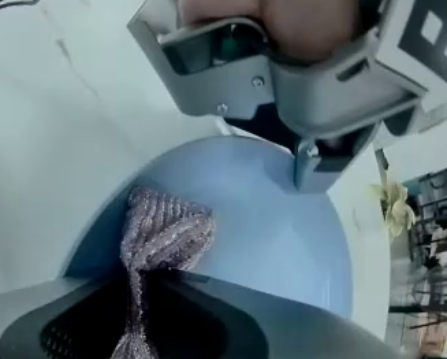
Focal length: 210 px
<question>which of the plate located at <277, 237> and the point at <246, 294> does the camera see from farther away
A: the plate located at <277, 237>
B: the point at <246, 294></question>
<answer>A</answer>
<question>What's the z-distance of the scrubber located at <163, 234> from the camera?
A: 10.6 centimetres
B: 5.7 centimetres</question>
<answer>A</answer>
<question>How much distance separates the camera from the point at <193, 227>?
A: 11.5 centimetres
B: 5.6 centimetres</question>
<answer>A</answer>
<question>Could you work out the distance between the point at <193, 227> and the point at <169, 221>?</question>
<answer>1.3 centimetres</answer>
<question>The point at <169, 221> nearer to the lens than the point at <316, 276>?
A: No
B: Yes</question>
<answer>B</answer>
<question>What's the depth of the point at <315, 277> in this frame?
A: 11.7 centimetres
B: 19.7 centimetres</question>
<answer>B</answer>
